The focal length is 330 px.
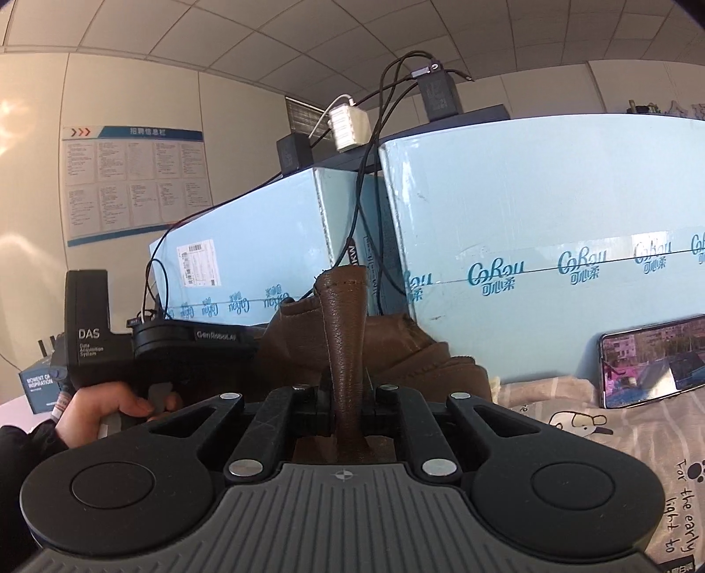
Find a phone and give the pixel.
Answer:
(652, 359)

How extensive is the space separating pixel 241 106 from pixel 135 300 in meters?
1.958

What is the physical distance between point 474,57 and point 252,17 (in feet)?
7.417

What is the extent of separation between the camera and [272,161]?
2.949m

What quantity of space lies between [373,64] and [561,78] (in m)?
2.224

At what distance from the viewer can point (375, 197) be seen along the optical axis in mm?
376

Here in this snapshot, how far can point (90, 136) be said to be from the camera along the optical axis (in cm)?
141.6

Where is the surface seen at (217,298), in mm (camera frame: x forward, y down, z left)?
(483, 7, 191)

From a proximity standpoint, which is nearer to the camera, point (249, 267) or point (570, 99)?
point (249, 267)

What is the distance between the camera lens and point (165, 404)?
188 mm

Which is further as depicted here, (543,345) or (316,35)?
(316,35)

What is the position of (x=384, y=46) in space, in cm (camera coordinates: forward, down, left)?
(233.2, -222.3, -37.8)

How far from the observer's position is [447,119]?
0.303m

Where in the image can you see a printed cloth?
(617, 423)

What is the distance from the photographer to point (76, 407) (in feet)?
0.469

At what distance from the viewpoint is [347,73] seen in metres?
2.806

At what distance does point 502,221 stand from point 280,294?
26.3 cm

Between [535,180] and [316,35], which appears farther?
[316,35]

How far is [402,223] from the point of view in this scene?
28.8cm
